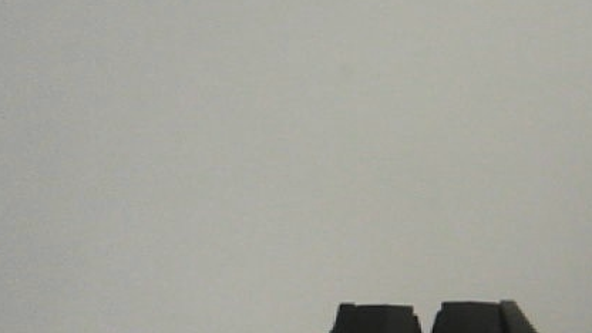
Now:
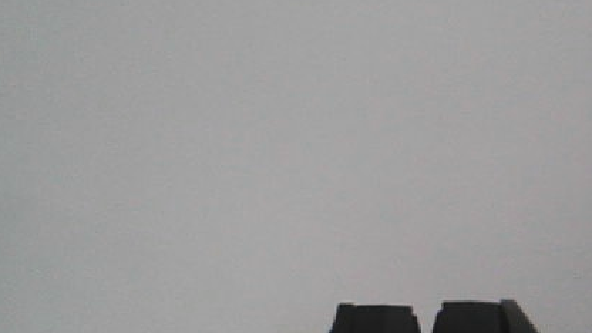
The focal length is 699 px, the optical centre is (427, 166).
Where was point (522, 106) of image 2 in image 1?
[494, 193]
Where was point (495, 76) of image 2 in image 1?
[472, 169]
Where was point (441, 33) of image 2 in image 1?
[429, 135]
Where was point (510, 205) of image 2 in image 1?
[485, 276]
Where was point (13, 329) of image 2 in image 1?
out of view
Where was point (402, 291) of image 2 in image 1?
out of view
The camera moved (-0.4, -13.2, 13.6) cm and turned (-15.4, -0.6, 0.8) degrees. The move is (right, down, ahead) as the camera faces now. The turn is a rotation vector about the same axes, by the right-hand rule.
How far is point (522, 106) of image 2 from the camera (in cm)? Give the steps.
In image 1: (494, 193)
Lens distortion: small
Without the rotation = (494, 193) rotated by (15.4, 0.6, -0.8) degrees = (502, 1)
Shift in y = 1 - 106 = -105 px
Pixels from centre = 1 - 166 = -165 px
Depth = (focal length * move down - pixels from centre * move ahead) / shift = (699 * (-13.2) - (-165) * 13.6) / (-105) = (-9226.8 - (-2244)) / (-105) = -6982.8 / (-105) = 66.5 cm
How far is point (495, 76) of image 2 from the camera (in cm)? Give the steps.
In image 1: (472, 169)
Lens distortion: small
Without the rotation = (472, 169) rotated by (15.4, 0.6, -0.8) degrees = (480, -24)
Shift in y = -24 - 76 = -100 px
Pixels from centre = -24 - 166 = -190 px
Depth = (focal length * move down - pixels from centre * move ahead) / shift = (699 * (-13.2) - (-190) * 13.6) / (-100) = (-9226.8 - (-2584)) / (-100) = -6642.8 / (-100) = 66.4 cm
